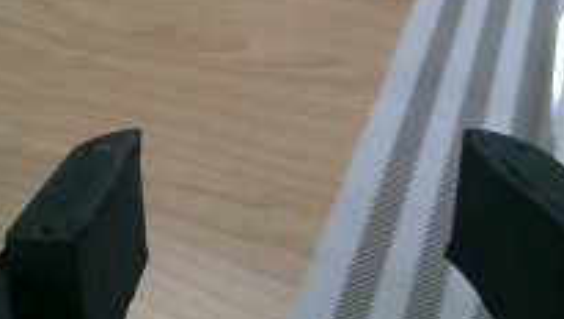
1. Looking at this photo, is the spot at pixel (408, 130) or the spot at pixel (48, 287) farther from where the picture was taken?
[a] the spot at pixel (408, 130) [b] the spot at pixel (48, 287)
a
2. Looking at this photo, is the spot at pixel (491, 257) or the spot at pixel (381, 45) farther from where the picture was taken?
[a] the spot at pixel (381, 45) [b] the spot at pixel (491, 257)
a
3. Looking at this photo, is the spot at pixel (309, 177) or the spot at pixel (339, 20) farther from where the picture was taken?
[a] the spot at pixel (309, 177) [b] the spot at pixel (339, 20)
b
